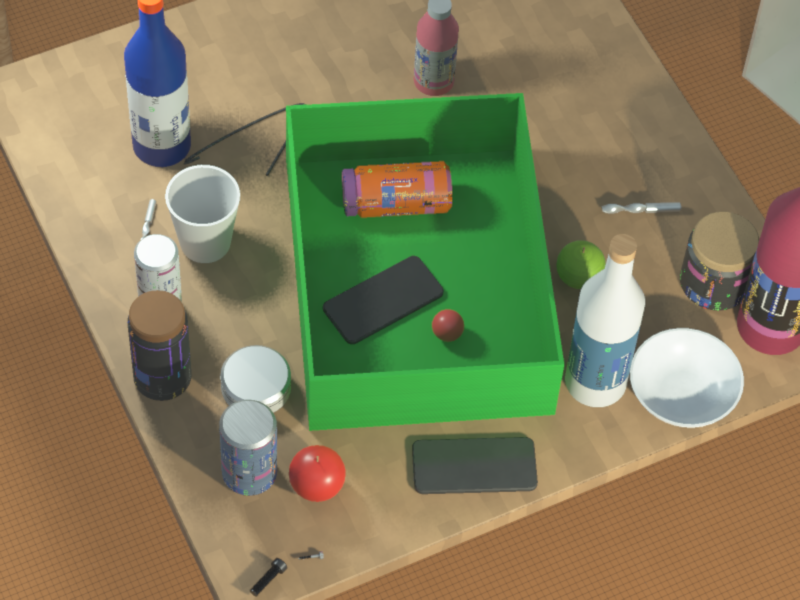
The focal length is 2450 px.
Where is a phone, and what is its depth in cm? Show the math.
Pixel: (474, 465)
Opposite edges: (413, 467), (535, 463)
Span in pixels = sqrt((535 - 413)^2 + (467 - 463)^2) = 122 px
Actual span: about 14.6 cm
Depth = focal length * actual span / span in pixels = 2450 * 14.6 / 122 = 293.2 cm
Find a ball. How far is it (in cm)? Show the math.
Pixel: (448, 325)
Opposite edges: (437, 314), (459, 336)
Span in pixels = sqrt((459 - 437)^2 + (336 - 314)^2) = 31 px
Actual span: about 3.8 cm
Depth = focal length * actual span / span in pixels = 2450 * 3.8 / 31 = 300.3 cm
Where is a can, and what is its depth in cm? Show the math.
Pixel: (157, 265)
Opposite edges: (154, 234), (158, 289)
Span in pixels = sqrt((158 - 154)^2 + (289 - 234)^2) = 55 px
Actual span: about 6.6 cm
Depth = focal length * actual span / span in pixels = 2450 * 6.6 / 55 = 294.0 cm
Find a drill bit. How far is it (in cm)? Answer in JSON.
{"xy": [642, 208], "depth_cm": 314.0}
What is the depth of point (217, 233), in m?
3.015
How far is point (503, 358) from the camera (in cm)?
301.9
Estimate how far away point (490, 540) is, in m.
3.708
